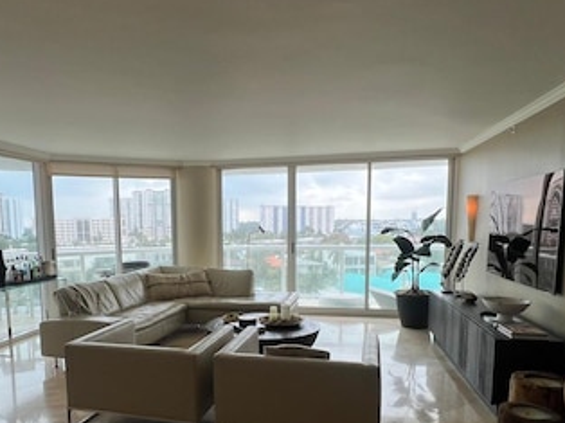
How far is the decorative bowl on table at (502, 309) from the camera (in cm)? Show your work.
Opposite edges: (480, 299), (530, 303)
True size ≈ 43.3 cm
Size in the image = √((530 − 480)² + (303 − 299)²) = 50 px
Focal length ≈ 470 px
Depth = focal length × true size ÷ size in the image = 470 × 43.3 ÷ 50 = 407.0 cm
